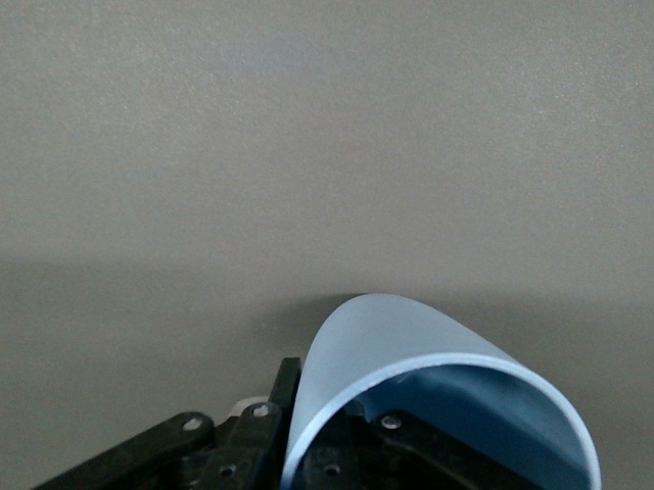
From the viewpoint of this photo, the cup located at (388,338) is 4.9 in away.
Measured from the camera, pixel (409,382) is 7.5 in away.
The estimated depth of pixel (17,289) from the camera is 7.4 in.
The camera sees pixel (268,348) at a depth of 7.7 in.
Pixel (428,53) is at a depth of 6.9 in.
